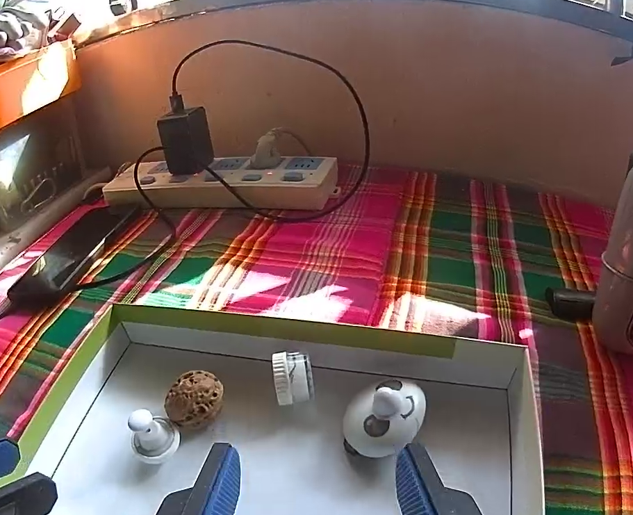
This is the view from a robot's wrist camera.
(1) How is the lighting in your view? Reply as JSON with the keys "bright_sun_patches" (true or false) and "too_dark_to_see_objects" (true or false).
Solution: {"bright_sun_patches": true, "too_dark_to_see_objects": false}
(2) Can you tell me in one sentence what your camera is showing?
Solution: A shallow box holding a walnut and a few small white objects sits on a colourful plaid cloth, with a power strip, a plugged-in charger and a phone behind it and gripper fingers at the bottom edge.
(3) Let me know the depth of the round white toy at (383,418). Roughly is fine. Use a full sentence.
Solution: Measured from the camera, the round white toy at (383,418) is 181 millimeters away.
